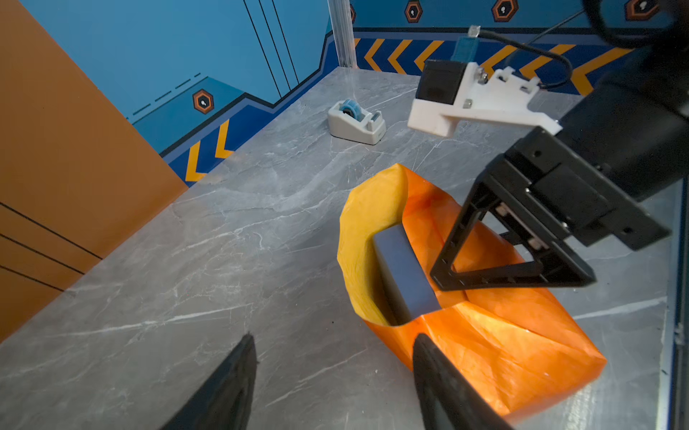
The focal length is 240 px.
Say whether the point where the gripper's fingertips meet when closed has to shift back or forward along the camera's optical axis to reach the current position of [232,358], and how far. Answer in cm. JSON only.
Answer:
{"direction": "back", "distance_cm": 1.7}

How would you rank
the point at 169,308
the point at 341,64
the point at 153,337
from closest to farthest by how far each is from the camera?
the point at 153,337, the point at 169,308, the point at 341,64

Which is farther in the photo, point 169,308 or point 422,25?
point 422,25

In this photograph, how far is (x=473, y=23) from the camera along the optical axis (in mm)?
523

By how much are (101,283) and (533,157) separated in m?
0.604

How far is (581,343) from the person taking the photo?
0.133 metres

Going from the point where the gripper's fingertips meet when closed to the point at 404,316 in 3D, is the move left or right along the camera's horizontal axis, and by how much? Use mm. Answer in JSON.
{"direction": "right", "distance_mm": 51}

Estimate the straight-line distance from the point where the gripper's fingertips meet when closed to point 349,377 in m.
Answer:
0.203

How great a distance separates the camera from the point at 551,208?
0.115m

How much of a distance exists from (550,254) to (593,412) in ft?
0.678

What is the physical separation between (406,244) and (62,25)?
0.559 meters

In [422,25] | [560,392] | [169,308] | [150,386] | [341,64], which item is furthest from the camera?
[341,64]

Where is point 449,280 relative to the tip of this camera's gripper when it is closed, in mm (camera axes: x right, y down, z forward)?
(75, -6, 66)

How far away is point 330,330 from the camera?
0.959ft

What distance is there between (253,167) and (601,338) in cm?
57.0

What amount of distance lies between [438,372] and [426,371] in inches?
0.40

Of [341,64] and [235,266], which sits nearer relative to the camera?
[235,266]

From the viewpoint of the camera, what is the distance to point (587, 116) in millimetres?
122

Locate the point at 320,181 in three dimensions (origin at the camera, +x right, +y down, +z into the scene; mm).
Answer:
(-31, -51, 455)

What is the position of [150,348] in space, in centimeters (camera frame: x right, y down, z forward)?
(-25.3, 17.7, 32.8)

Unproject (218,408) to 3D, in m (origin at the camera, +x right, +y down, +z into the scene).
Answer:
(-0.031, 0.049, 0.063)

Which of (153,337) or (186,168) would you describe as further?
(186,168)

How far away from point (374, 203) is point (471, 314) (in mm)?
99

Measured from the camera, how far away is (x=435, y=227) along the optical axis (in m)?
0.196

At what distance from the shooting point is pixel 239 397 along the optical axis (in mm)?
78

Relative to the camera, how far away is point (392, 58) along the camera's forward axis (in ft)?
2.237

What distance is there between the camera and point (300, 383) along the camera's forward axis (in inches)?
10.45
